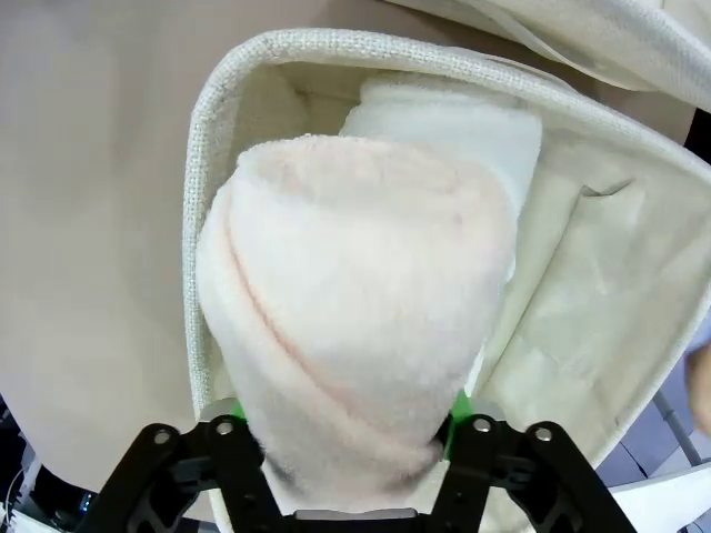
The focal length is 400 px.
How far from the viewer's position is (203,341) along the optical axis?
0.129 metres

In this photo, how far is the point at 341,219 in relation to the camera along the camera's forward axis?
8.7 cm

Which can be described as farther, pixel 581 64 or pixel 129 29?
pixel 129 29

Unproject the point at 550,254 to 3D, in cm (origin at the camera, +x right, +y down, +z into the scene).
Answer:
(12.9, -1.3, 24.9)

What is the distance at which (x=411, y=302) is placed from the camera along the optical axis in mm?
84

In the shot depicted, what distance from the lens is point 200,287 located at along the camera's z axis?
98mm

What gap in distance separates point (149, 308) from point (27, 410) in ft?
0.900

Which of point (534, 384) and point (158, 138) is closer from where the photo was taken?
point (158, 138)

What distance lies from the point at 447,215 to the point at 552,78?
0.537ft

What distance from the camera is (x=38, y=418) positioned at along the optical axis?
33.9 centimetres

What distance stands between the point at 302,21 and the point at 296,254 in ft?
0.515

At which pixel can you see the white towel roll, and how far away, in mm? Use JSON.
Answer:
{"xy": [454, 123], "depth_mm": 127}

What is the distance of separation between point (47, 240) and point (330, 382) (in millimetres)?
267

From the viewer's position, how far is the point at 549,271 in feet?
0.827

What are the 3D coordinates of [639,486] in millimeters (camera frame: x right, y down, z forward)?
(512, 385, 527)

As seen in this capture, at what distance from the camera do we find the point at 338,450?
0.097 metres

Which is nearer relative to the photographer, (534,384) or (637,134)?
(637,134)

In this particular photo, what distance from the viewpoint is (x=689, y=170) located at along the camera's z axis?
0.110 m
